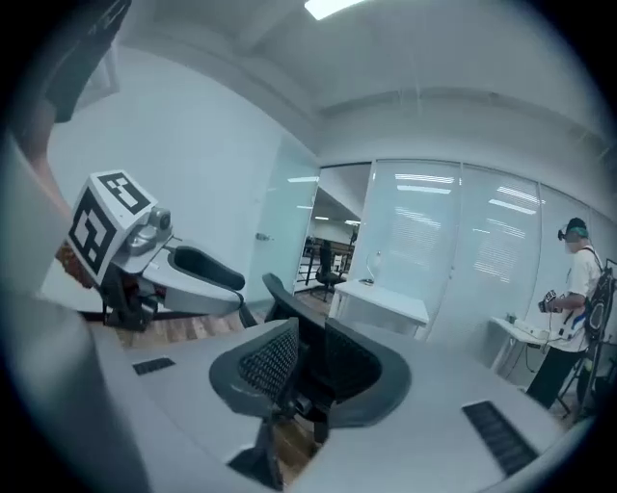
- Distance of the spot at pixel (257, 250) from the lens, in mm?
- Around 1780 mm.
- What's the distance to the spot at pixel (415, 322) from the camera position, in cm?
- Around 87.3 cm.
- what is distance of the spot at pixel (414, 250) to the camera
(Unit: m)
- Around 1.373 m.
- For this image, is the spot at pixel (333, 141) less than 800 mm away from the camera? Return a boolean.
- False
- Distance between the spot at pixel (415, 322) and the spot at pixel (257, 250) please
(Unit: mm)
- Around 1784 mm.
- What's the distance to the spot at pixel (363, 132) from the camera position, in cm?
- Around 172.2 cm.
